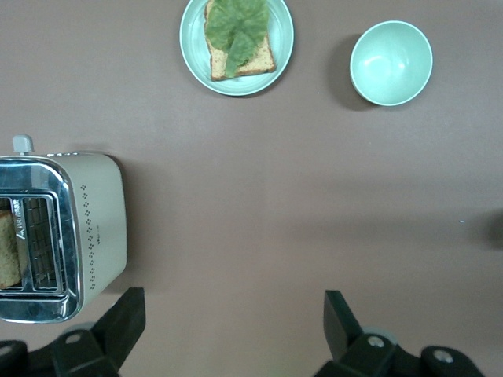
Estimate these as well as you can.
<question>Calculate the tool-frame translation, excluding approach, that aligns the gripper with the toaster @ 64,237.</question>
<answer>left by 0.263 m / down by 0.027 m</answer>
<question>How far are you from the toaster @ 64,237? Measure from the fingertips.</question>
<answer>0.377 m</answer>
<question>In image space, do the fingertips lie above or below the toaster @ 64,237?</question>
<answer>below</answer>
